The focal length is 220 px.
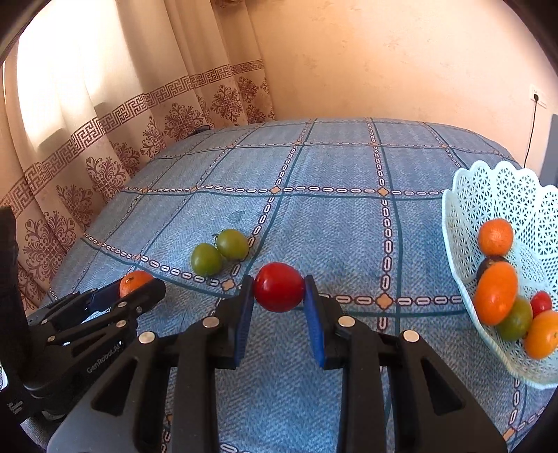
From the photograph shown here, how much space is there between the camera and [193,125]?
0.58m

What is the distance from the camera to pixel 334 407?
9.4 centimetres

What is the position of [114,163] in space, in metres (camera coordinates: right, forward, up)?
(-0.363, 0.363, 0.146)

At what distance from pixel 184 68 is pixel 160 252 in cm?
56.5

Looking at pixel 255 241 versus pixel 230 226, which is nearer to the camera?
pixel 255 241

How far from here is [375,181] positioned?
23.0 cm

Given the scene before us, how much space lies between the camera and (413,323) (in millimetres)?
117

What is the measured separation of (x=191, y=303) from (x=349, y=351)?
0.15 metres

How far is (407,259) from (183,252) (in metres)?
0.22

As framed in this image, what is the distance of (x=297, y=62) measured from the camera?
790 millimetres

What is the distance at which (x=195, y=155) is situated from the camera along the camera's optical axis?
38.8 cm

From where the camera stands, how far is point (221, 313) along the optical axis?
0.09m

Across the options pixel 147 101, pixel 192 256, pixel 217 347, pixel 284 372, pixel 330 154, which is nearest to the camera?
pixel 217 347

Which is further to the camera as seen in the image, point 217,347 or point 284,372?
point 284,372

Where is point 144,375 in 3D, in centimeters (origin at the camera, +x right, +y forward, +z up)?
(-4.2, 4.7, -4.7)

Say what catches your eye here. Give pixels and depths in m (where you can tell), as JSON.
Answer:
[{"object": "pale lattice fruit basket", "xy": [495, 194]}, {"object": "red tomato", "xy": [279, 286], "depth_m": 0.110}]

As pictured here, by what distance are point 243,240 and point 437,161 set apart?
0.927 ft

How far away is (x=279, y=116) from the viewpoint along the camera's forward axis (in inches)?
40.62
